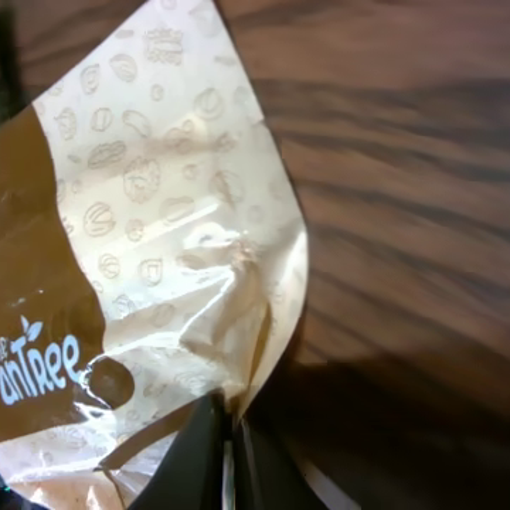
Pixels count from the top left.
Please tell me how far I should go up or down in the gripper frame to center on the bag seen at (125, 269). Roughly 2.8 centimeters up.
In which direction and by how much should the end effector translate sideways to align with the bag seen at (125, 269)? 2.2 centimeters to the left, more or less.
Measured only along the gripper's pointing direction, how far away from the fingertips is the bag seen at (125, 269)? 1.3 centimeters.
